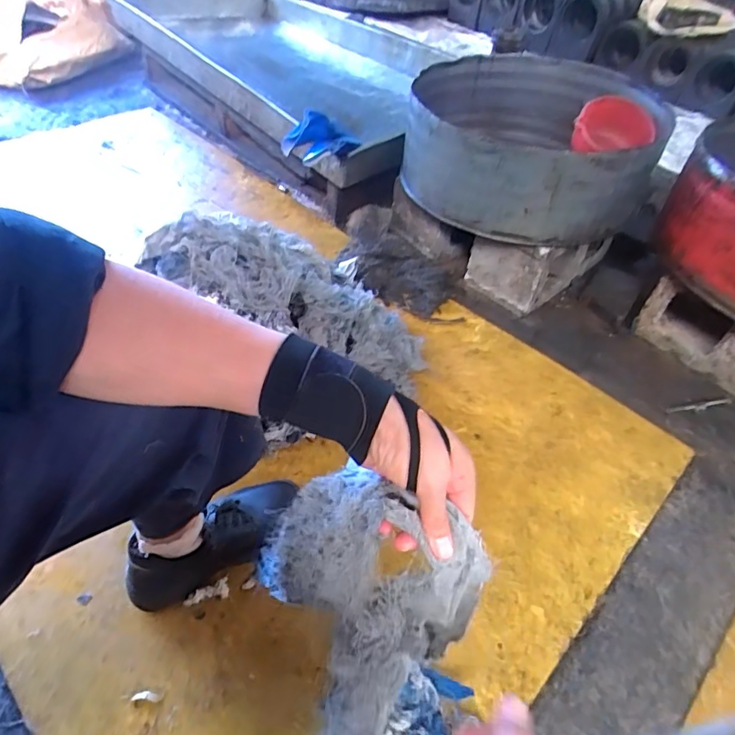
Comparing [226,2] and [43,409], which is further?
[226,2]

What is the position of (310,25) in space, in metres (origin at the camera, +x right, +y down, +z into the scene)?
(-0.235, -1.411, 2.046)

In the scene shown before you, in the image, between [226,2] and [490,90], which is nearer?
[490,90]

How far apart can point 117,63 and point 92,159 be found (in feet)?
2.67

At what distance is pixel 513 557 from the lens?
763 mm

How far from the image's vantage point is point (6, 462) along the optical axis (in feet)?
1.13

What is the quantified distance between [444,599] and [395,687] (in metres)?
0.19

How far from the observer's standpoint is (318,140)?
121.2cm

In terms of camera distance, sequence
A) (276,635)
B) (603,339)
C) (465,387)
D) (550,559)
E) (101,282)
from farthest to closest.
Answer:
(603,339)
(465,387)
(550,559)
(276,635)
(101,282)

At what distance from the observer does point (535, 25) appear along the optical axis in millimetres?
2270

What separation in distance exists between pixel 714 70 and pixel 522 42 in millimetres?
860

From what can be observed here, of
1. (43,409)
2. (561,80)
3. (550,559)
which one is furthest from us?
(561,80)

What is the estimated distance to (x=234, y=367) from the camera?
12.91 inches

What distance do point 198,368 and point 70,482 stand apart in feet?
0.45

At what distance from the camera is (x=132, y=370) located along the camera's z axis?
32.0cm

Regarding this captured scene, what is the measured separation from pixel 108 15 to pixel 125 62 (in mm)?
314

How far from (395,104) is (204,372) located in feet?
5.13

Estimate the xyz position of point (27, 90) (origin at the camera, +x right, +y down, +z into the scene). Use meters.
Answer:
(-1.277, -1.041, 1.863)

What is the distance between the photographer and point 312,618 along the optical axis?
26.86 inches

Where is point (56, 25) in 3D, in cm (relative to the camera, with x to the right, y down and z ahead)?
(-133.3, -146.4, 212.7)

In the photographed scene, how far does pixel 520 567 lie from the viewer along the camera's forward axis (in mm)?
755

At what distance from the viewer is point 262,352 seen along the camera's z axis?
32.9cm

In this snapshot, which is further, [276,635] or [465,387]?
[465,387]
